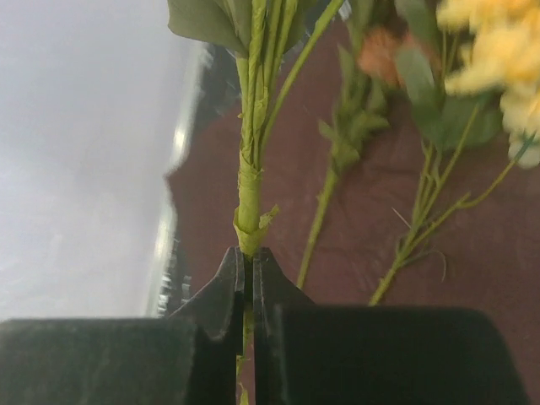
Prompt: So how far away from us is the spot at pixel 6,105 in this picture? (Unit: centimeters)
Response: 46.6

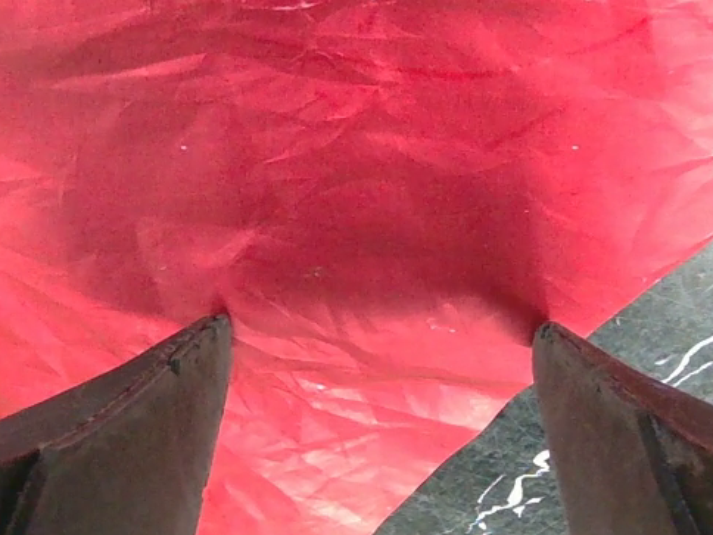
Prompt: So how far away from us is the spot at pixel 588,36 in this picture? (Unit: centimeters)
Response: 10.4

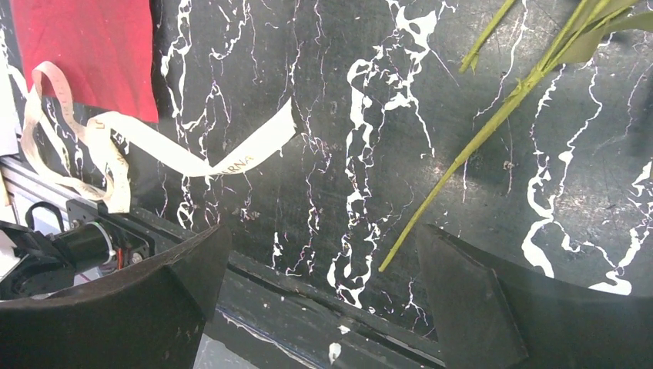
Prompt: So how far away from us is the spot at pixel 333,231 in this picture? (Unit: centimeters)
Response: 30.1

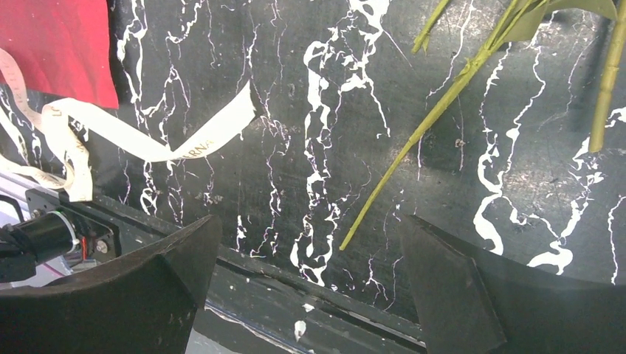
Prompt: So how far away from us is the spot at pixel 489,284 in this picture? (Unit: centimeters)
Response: 7.4

